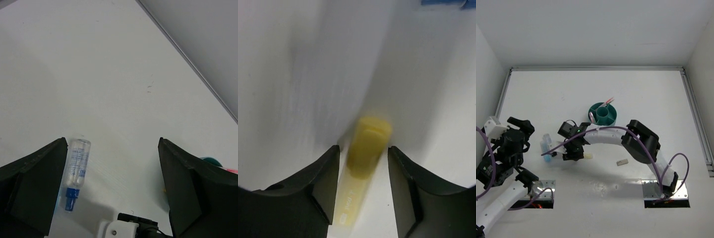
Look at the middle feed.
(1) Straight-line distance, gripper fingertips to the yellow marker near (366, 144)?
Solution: 9 millimetres
